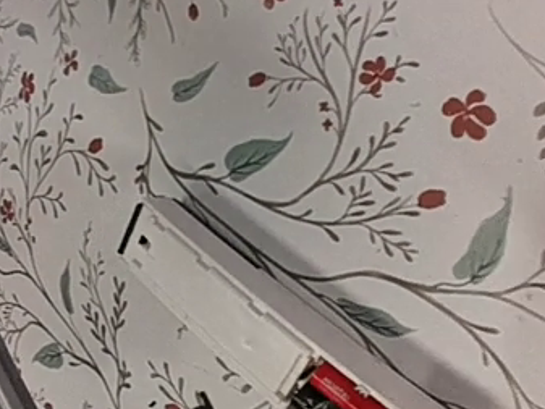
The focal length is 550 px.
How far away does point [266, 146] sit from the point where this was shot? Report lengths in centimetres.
about 20.8 centimetres
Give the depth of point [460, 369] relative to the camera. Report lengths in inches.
about 6.5 inches
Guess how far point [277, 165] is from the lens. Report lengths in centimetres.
about 20.5 centimetres
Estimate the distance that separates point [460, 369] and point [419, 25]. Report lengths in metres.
about 0.114 metres
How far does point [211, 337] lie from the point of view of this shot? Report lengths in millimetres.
about 192 millimetres
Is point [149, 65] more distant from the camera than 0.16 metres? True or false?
true
